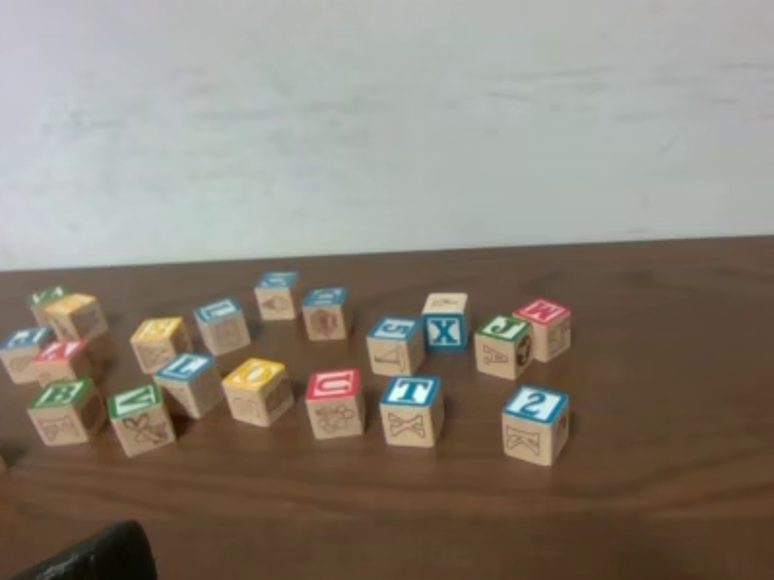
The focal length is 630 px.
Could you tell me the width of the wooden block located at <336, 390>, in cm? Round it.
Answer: Approximately 3 centimetres.
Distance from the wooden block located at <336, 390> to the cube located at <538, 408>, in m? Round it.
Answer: Approximately 0.12 metres.
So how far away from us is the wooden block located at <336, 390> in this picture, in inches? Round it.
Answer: Approximately 15 inches.
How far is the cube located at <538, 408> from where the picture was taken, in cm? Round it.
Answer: Approximately 35 centimetres.
